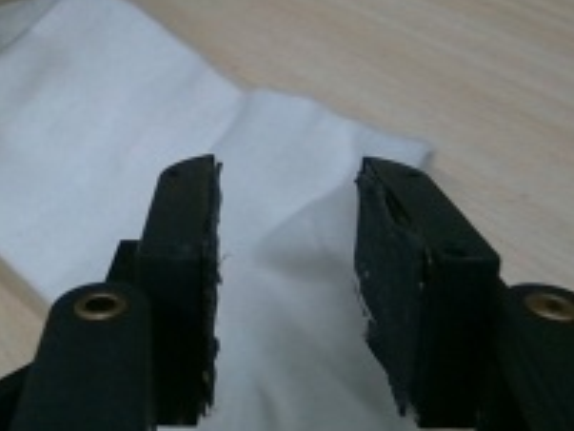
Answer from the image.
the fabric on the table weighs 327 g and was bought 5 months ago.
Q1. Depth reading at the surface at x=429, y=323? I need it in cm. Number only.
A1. 7.4

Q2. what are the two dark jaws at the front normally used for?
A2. gripping and holding things

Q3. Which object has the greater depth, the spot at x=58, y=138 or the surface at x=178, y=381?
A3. spot at x=58, y=138

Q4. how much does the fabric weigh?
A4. 327 g

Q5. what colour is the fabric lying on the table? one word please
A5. white

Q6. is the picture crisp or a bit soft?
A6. it's a bit soft and blurry, with fairly dim lighting.

